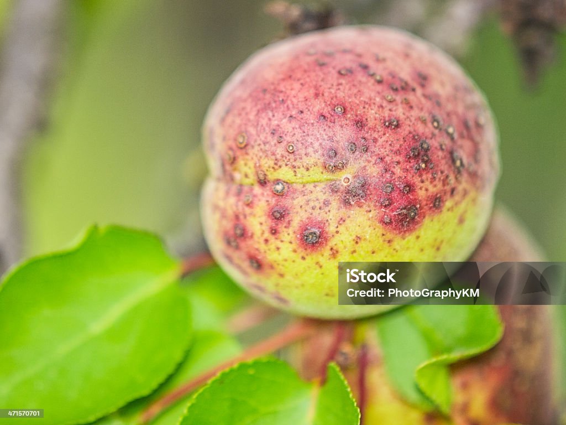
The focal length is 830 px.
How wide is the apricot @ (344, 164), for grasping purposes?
Roughly 1.7in.
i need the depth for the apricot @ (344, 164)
Roughly 4.4in.
